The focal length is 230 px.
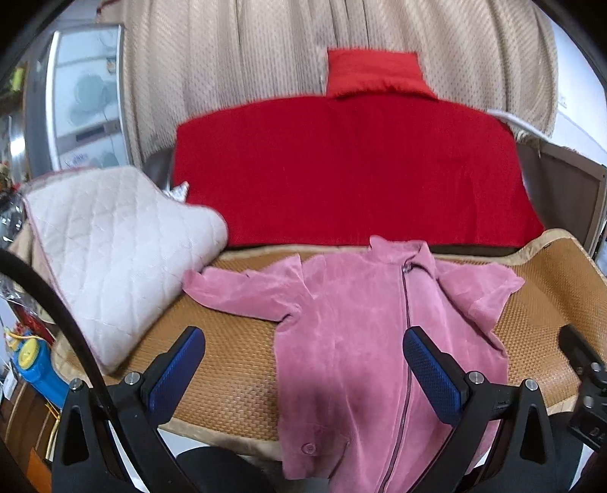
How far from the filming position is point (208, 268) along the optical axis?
0.573 m

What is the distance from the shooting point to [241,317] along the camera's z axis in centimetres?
45.6

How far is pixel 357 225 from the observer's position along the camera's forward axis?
689 millimetres

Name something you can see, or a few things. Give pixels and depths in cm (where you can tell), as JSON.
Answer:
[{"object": "pink zip-front jacket", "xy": [353, 333]}, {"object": "red blanket", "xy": [353, 170], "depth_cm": 69.0}, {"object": "red cushion", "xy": [376, 72], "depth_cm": 65.5}, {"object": "woven tan mat", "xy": [228, 360], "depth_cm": 37.3}]

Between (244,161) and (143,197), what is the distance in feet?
1.330

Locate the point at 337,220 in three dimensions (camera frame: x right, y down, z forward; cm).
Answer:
(10.5, -11.6, 69.9)

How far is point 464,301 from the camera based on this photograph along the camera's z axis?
1.315ft

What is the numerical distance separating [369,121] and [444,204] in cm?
37.4

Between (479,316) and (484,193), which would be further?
(484,193)

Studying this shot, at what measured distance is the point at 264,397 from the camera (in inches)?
12.32

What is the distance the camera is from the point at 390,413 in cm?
24.9

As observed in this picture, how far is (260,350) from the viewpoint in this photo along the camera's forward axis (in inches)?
15.09

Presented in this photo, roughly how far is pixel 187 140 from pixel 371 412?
109.0 cm

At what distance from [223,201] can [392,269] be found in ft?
1.958

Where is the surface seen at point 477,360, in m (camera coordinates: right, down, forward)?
(0.297, 0.174, 0.284)

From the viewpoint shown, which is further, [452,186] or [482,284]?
[452,186]

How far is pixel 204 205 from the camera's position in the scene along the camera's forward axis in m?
0.780

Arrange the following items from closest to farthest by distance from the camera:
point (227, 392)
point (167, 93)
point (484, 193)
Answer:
point (227, 392) < point (484, 193) < point (167, 93)
